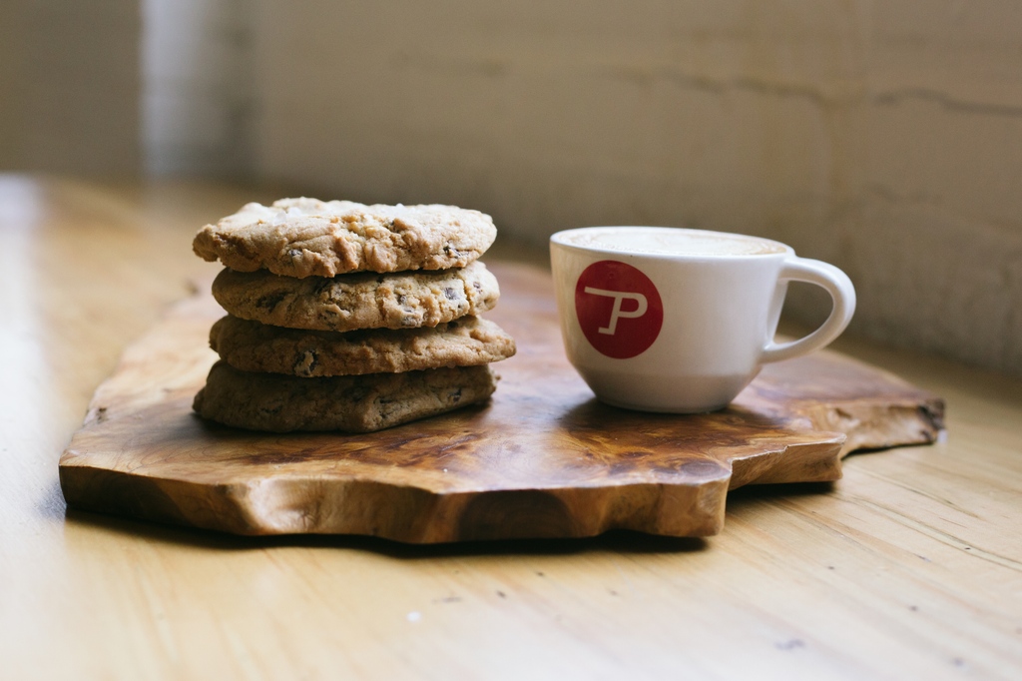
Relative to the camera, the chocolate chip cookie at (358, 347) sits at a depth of 52 centimeters.
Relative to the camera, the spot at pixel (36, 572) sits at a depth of 45 centimeters.
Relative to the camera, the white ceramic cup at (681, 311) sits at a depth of 54 centimeters.
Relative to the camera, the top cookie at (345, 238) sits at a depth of 51 centimeters.
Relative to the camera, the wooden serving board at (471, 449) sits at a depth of 51 centimeters.
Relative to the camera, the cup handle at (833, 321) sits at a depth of 56 centimeters.
